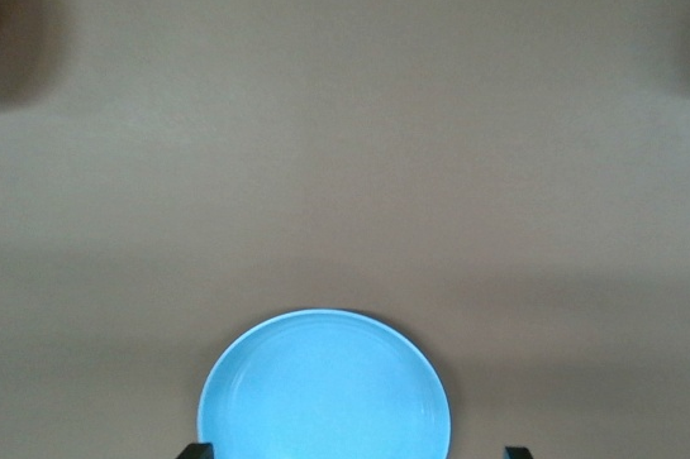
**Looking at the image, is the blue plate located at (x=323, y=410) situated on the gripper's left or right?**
Pretty sure it's left.

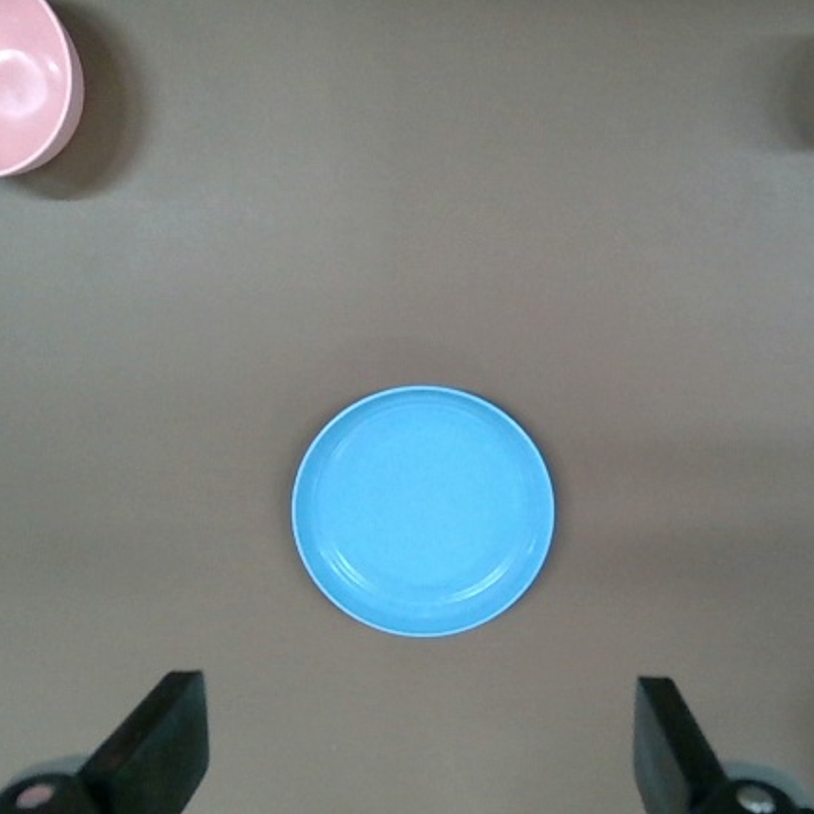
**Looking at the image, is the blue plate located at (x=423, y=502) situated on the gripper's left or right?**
Pretty sure it's left.

